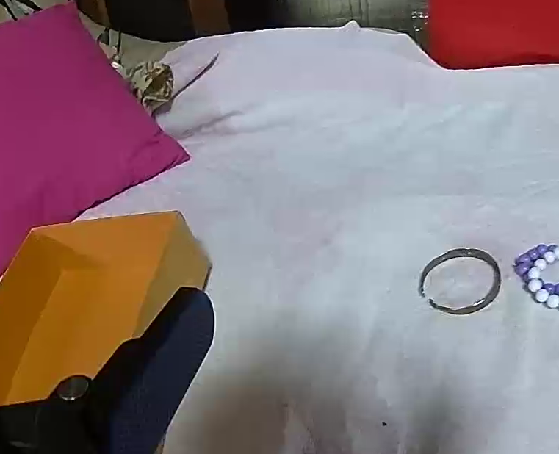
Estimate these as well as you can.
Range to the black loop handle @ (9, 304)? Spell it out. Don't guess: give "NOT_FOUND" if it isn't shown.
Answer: NOT_FOUND
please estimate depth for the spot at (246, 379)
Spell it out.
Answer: thirty-one centimetres
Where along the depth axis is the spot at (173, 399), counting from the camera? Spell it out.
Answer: ten centimetres
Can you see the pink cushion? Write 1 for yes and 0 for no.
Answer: 1
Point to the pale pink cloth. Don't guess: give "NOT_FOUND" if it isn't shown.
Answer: (372, 172)
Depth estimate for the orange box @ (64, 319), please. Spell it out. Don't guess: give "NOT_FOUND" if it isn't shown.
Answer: forty centimetres
